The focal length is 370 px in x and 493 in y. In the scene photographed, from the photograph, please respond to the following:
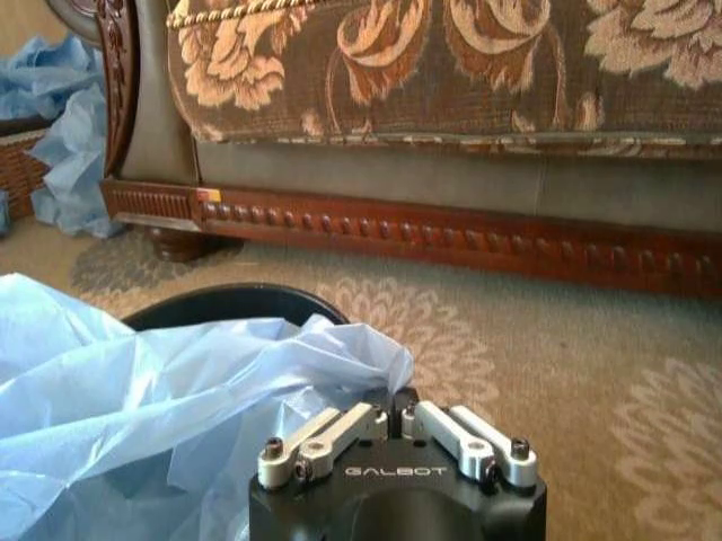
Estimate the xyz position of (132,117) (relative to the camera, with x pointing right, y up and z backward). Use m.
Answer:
(-0.483, 0.250, -0.762)

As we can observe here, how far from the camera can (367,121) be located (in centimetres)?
55.6

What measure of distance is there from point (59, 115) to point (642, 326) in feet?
5.26

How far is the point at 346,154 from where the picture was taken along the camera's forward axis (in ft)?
2.22

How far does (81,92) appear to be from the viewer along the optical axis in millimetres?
1014

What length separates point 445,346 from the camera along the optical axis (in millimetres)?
655

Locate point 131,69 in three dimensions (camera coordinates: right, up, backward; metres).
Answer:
(-0.456, 0.306, -0.716)

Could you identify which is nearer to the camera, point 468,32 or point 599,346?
point 468,32

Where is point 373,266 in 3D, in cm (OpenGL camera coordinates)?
(2.2, 1.9, -85.6)

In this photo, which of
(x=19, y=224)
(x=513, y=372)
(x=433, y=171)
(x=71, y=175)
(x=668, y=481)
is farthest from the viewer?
(x=19, y=224)

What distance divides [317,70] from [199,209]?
398 mm

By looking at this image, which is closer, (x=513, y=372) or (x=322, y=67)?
(x=322, y=67)

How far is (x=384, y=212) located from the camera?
69.1cm

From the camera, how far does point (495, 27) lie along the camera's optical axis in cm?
47.9

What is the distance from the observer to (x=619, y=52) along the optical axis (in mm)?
449

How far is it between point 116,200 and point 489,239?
32.36 inches

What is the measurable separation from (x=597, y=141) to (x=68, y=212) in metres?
1.20

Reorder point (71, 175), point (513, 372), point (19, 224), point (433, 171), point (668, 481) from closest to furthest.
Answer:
point (668, 481) → point (513, 372) → point (433, 171) → point (71, 175) → point (19, 224)

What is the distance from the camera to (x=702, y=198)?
0.56 metres

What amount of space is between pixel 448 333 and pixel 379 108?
1.069ft

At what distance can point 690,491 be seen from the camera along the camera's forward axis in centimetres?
45.0

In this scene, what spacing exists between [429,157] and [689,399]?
19.07 inches

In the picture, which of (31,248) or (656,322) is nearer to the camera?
(656,322)
